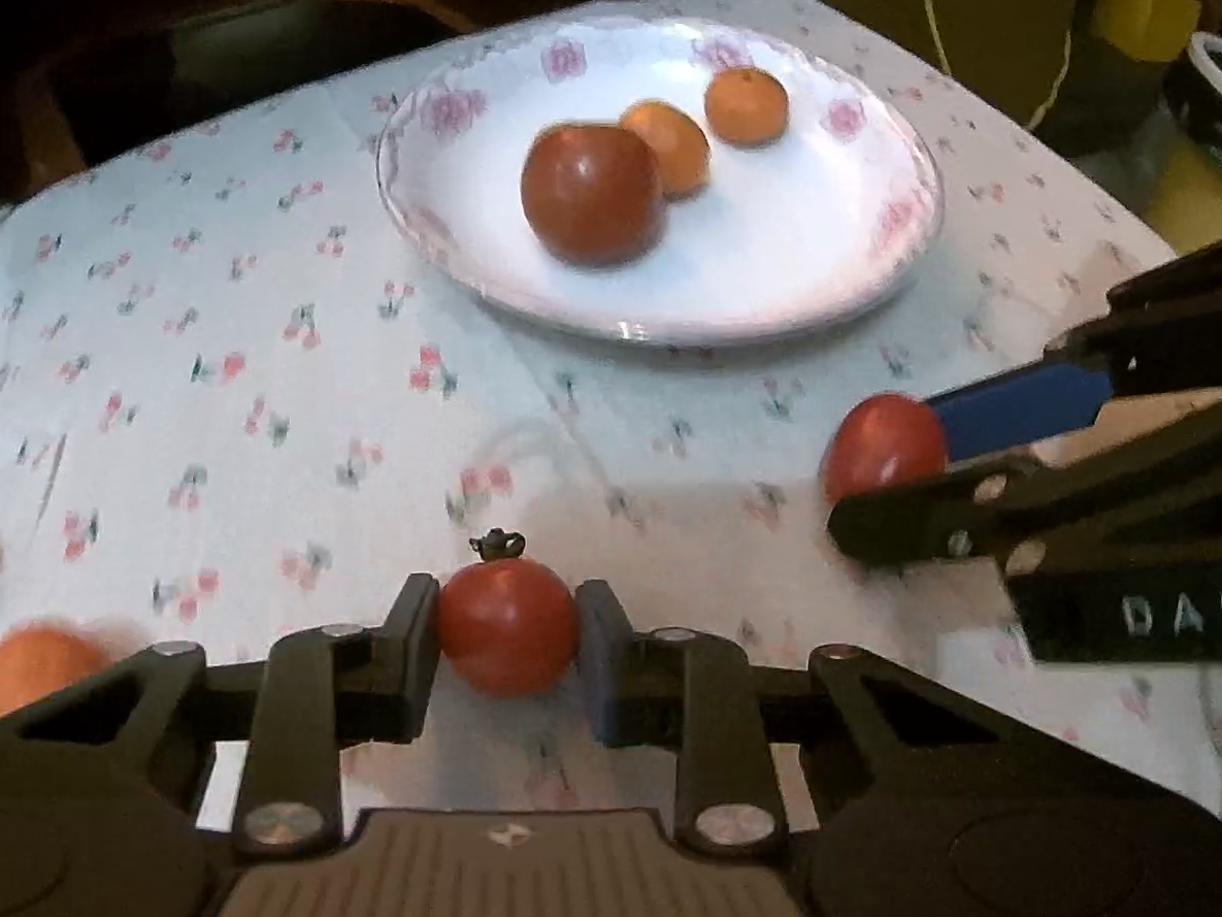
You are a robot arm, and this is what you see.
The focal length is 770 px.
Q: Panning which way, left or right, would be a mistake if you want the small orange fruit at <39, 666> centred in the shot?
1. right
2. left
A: 1.
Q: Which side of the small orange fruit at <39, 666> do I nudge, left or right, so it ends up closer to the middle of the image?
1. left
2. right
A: 1.
